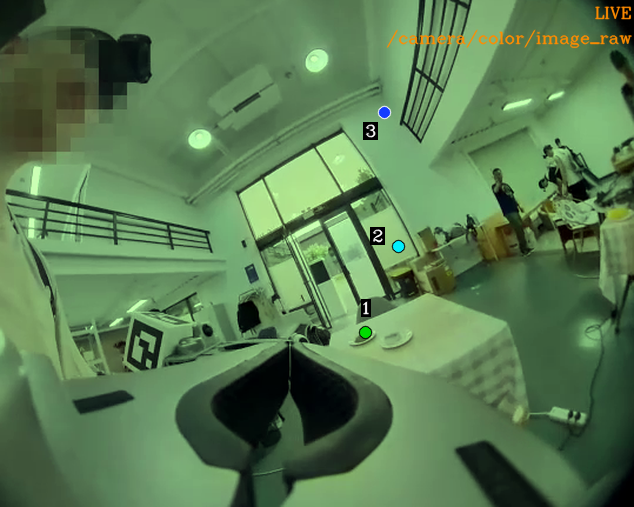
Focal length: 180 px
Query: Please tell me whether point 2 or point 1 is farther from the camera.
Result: point 2
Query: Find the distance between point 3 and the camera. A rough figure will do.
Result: 3.7 meters
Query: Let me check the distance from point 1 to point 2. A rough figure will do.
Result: 3.3 meters
